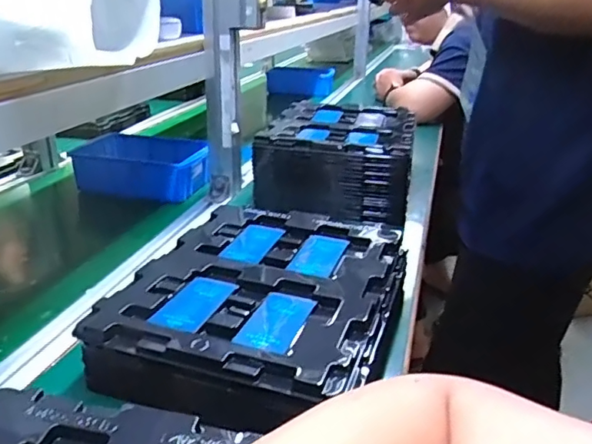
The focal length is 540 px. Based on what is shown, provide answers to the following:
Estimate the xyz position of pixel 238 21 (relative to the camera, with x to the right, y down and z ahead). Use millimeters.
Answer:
(-78, -275, 734)

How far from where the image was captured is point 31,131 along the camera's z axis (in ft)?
1.744

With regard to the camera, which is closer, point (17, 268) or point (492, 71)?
point (492, 71)

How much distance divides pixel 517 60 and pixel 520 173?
0.173 meters

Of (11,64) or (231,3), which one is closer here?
(11,64)

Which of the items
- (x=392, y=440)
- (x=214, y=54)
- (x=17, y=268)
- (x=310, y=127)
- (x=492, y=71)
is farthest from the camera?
(x=17, y=268)

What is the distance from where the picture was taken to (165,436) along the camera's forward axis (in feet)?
0.997

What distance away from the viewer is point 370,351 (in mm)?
426

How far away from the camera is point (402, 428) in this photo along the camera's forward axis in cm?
23.8

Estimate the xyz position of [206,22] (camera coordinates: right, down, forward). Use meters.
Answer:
(-0.124, -0.277, 0.746)

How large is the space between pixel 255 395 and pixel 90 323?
0.147 m

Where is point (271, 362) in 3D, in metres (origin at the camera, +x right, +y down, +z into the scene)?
(-0.018, 0.102, 0.389)

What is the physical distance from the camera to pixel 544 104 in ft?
2.148

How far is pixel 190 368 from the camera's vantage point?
15.64 inches

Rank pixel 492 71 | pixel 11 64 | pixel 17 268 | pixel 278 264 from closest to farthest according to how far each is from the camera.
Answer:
pixel 11 64
pixel 278 264
pixel 492 71
pixel 17 268

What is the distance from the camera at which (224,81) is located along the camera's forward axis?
30.51 inches

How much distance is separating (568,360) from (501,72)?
145.5cm

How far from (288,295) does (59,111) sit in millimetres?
307

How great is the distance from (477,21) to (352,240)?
39.7 cm

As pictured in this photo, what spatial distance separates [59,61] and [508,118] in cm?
54.8

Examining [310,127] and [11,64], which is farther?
[310,127]

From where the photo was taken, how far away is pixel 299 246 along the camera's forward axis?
0.568 metres

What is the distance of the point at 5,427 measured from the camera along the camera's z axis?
0.303 m
